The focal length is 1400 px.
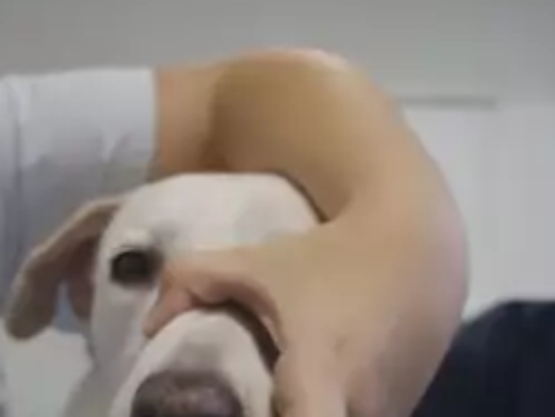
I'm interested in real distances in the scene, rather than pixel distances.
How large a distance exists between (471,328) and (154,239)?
0.37 metres

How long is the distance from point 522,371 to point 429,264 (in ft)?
1.57

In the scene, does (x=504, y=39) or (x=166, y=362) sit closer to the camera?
(x=166, y=362)

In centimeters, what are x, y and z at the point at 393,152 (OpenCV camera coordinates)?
(5, -3, 65)

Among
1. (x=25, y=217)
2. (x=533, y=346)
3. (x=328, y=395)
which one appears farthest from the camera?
(x=533, y=346)

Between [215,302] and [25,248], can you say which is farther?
[25,248]

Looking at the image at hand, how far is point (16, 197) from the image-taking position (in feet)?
2.62

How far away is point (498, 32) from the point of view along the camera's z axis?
2.09m

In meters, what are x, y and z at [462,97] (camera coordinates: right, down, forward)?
(0.27, -0.16, 2.07)

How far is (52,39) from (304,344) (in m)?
1.65

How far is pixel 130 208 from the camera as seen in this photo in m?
0.81

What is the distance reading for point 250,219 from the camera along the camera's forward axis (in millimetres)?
752

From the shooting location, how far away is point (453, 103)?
2.07 m

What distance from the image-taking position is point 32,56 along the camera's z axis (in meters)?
2.10

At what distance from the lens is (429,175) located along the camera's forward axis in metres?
0.64

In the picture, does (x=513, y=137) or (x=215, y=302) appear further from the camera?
(x=513, y=137)

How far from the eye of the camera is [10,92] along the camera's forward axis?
0.78 m

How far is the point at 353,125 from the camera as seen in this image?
671 mm

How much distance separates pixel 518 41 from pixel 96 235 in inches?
53.2

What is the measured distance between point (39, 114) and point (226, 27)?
4.32 ft

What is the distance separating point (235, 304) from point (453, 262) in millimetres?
108

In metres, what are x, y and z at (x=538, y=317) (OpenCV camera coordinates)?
(0.20, 0.08, 1.08)

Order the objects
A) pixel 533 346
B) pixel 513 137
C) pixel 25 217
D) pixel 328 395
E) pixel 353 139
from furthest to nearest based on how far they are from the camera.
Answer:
1. pixel 513 137
2. pixel 533 346
3. pixel 25 217
4. pixel 353 139
5. pixel 328 395
